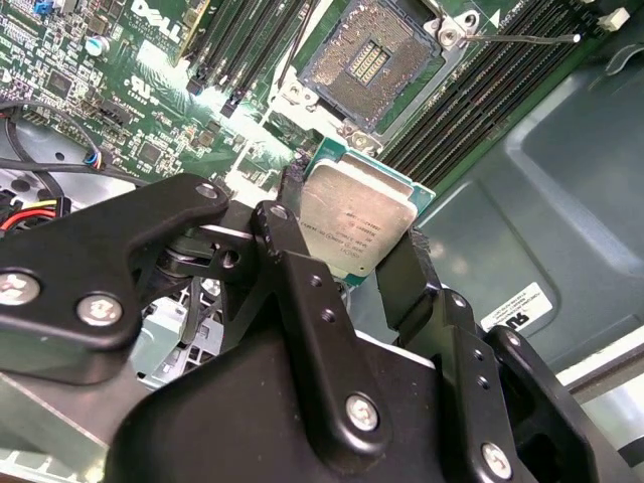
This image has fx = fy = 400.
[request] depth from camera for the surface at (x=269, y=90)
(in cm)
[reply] 22.3 centimetres
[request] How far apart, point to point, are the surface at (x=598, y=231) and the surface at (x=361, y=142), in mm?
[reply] 127 millimetres
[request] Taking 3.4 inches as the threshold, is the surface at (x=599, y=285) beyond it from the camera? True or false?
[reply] True
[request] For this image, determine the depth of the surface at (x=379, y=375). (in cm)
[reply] 8.3 centimetres
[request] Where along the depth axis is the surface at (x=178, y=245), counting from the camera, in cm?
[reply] 10.2 centimetres
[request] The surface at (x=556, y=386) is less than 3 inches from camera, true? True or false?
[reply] False
